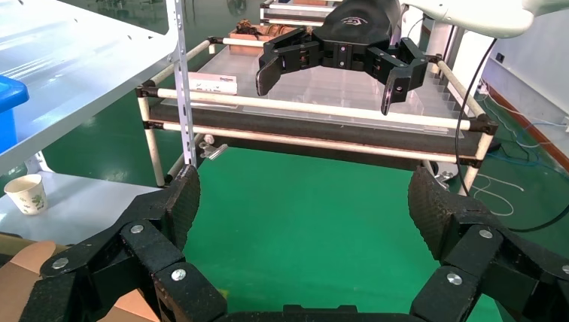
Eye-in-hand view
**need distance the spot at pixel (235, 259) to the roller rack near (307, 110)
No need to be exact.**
0.6 m or so.

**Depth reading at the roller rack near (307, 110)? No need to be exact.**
1.1 m.

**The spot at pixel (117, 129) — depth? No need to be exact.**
Its depth is about 2.5 m.

